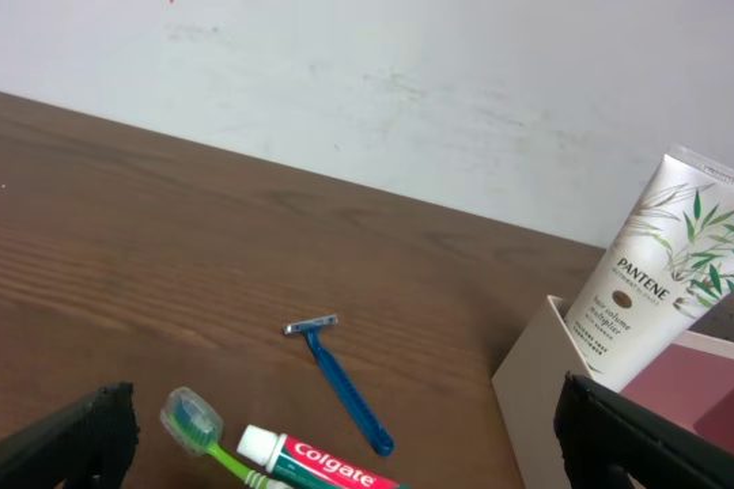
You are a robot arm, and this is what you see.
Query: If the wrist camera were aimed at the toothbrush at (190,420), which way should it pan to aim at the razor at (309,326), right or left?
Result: right
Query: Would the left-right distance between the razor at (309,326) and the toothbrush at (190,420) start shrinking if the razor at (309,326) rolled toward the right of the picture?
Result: no
